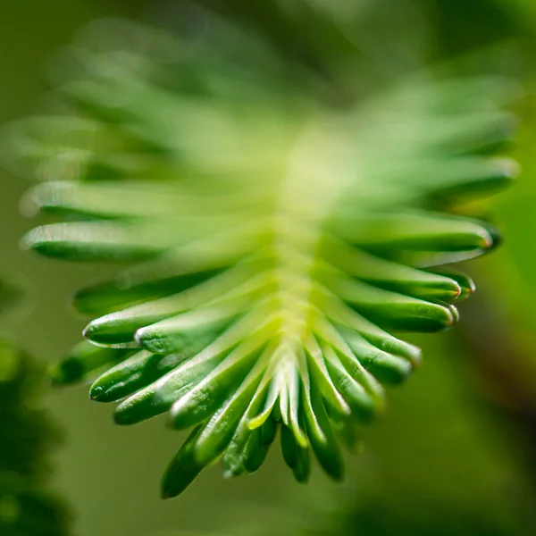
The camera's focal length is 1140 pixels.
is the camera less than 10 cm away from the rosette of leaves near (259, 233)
yes
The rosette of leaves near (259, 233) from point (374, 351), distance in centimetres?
roughly 1.9 cm
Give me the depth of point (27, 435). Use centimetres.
roughly 6.7 cm
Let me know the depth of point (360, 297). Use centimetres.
roughly 6.5 cm
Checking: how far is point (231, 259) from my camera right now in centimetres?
roughly 7.1 cm
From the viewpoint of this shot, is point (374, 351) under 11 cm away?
yes
